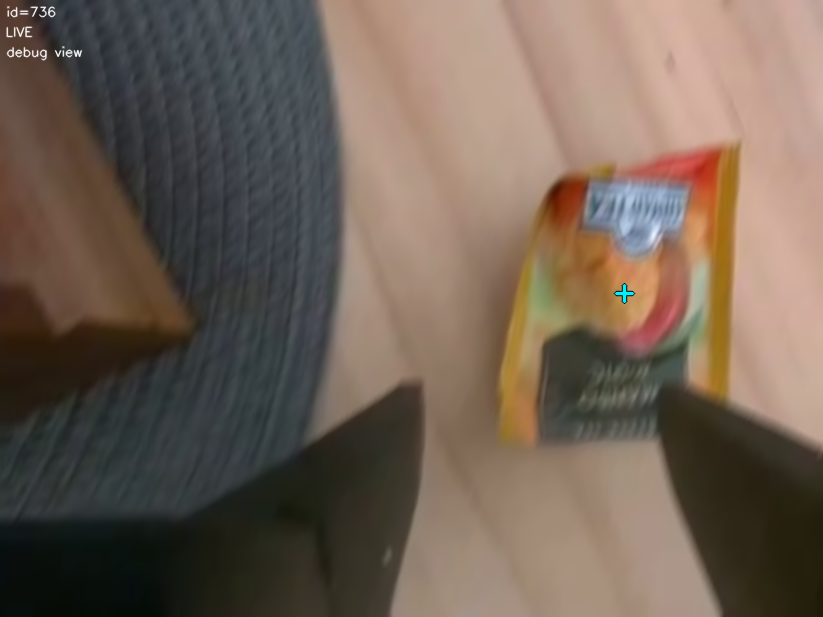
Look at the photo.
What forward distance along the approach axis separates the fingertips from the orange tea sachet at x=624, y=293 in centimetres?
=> For the fingertips to be even with the orange tea sachet at x=624, y=293, the arm must advance 3.1 centimeters.
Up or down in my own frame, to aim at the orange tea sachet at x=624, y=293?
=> To aim directly at the orange tea sachet at x=624, y=293, the end effector must shift, in its own camera frame, up.
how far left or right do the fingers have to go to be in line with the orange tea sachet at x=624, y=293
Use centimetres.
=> To be in line with the orange tea sachet at x=624, y=293, the fingertips should slide 2.1 centimeters right.
